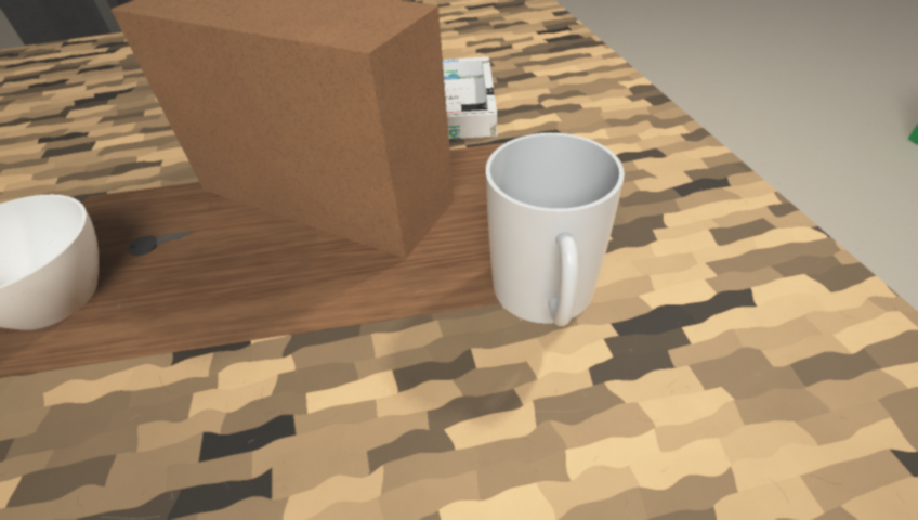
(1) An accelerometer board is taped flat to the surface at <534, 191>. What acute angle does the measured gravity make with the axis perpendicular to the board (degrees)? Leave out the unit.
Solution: 88
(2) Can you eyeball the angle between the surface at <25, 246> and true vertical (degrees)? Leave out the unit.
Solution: 24
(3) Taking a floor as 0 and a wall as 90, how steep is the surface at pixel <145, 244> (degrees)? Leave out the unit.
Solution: 1
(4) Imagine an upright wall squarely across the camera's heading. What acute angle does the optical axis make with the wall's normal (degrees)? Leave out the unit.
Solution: 45
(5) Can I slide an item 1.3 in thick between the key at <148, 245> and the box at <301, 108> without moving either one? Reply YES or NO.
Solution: YES
